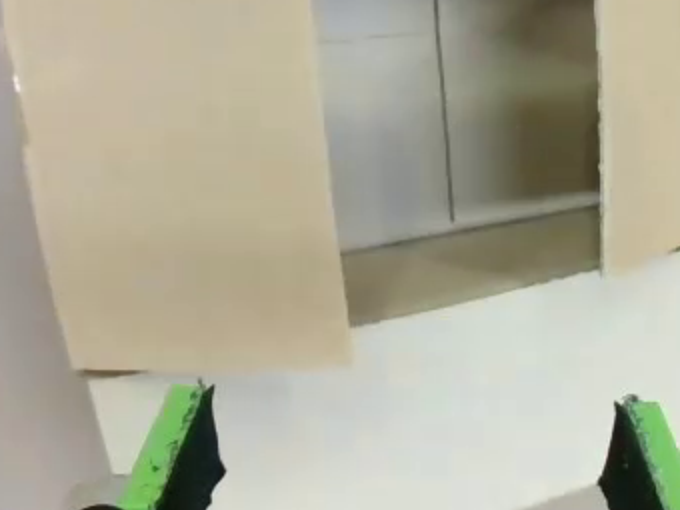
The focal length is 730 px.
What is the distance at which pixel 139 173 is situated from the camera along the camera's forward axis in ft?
0.883

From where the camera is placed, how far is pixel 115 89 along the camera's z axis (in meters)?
0.260

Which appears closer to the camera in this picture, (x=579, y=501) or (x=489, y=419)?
(x=489, y=419)

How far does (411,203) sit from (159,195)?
0.698 ft

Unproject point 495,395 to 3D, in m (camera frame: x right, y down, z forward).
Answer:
(0.081, 0.073, 0.368)

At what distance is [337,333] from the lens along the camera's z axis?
286mm

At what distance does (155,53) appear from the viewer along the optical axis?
0.256 metres

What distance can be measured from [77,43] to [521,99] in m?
0.303

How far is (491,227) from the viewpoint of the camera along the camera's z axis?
0.471 meters

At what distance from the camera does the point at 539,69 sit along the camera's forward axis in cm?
46.1

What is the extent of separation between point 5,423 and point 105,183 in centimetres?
21.3

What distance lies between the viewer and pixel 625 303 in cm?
37.7

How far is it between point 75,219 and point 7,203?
0.415ft

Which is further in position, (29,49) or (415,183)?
(415,183)

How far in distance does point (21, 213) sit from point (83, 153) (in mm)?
135

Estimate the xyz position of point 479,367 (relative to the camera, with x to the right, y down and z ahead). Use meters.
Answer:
(0.070, 0.057, 0.362)

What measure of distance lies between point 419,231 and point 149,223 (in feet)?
0.722

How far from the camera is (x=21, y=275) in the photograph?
38.5cm

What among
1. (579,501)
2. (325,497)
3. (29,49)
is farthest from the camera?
(579,501)

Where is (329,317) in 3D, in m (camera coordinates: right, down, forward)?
(-0.004, 0.024, 0.285)

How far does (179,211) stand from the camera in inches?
10.77

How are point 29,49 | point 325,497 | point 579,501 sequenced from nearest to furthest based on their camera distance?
point 29,49 < point 325,497 < point 579,501

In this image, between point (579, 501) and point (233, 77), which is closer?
point (233, 77)
